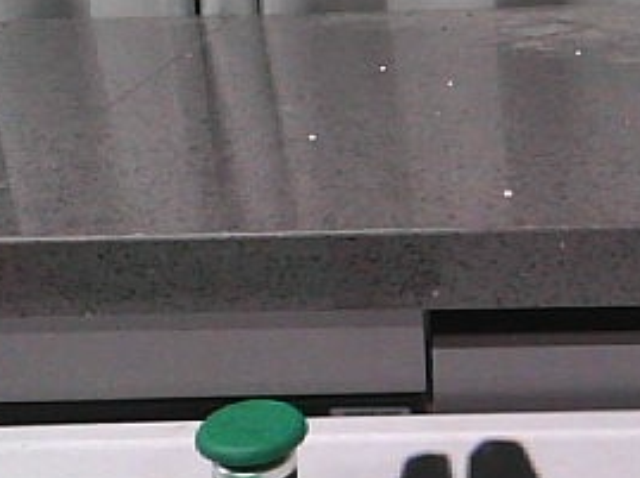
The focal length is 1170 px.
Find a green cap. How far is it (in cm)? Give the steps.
Pixel: (251, 434)
Edges: (198, 434), (305, 434)
Apparent span = 305 - 198 = 107 px
Real span ≈ 3.8 cm
Depth = focal length · real span / apparent span = 1170 · 3.8 / 107 = 41.6 cm
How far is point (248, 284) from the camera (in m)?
0.541
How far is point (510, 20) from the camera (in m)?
1.061
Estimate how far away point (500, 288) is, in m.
0.538
